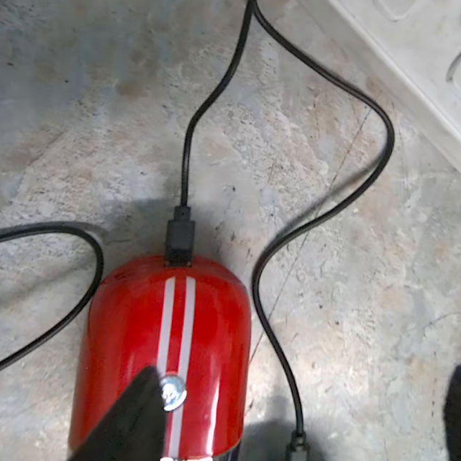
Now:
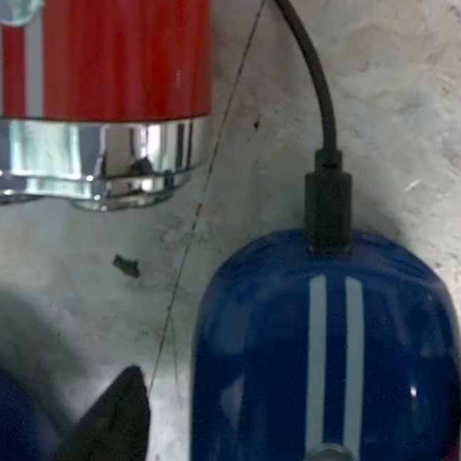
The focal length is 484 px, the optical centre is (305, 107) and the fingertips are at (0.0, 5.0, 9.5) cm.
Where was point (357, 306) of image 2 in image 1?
out of view
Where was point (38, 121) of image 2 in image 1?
[179, 460]
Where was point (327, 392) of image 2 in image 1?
out of view
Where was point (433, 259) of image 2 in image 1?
out of view
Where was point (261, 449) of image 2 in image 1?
out of view
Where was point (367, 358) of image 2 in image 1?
out of view
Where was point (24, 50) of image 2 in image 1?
[172, 422]
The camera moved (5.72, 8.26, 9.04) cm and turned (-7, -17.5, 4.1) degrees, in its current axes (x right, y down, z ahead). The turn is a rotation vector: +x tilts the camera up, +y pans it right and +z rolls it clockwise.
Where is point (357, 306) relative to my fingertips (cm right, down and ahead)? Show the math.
In image 1: out of view, so can't triangulate
Estimated depth ≈ 8.6 cm
Right of the camera ≈ 0.9 cm
Down from the camera ≈ 3.3 cm
Offset = (right, down, depth) - fingertips = (0.9, 3.3, 8.6) - (0.0, 5.0, 9.5) = (0.9, -1.7, -0.9) cm
Is that point where the fingertips would close? no
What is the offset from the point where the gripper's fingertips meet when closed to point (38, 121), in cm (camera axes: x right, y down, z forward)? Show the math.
In image 1: (179, 460)
Lens distortion: small
Without the rotation = (179, 460) rotated by (7, 17.5, -4.1) degrees = (354, 372)
Parallax in x = 354 - 38 = 316 px
Pixels from centre = 354 - 305 = 49 px
Depth = (focal length × move right - pixels from centre × move ahead) / parallax = (484 × 5.72 - 49 × 9.04) / 316 = (2768.48 - 442.96) / 316 = 2325.52 / 316 = 7.4 cm
Right of the camera = (x - centre x) × depth / focal length = (38 - 305) × 7.4 / 484 = -4.1 cm
Down from the camera = (y - centre y) × depth / focal length = (121 - 107) × 7.4 / 484 = 0.2 cm
Offset = (right, down, depth) - fingertips = (-4.1, 0.2, 7.4) - (0.0, 5.0, 9.5) = (-4.1, -4.8, -2.1) cm
Is that point where the fingertips would close? no
